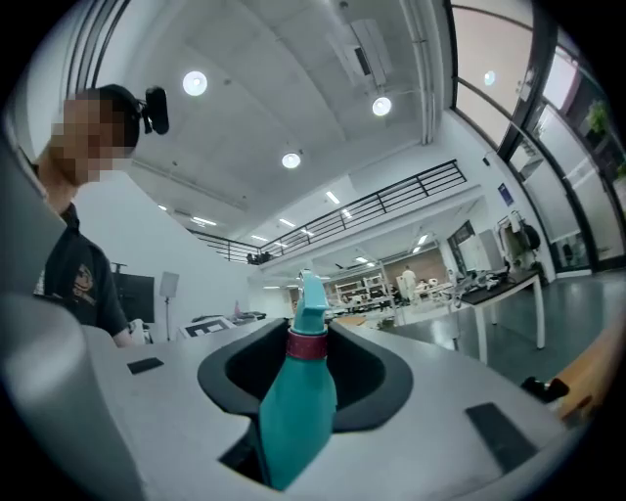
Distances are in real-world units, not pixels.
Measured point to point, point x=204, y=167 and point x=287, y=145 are 2.71 metres apart.
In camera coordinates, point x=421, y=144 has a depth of 3.34 metres.
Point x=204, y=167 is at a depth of 3.79 metres.
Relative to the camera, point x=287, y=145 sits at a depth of 3.85 metres.
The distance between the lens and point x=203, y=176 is 4.06 metres.
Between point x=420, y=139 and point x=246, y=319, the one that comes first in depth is point x=246, y=319.
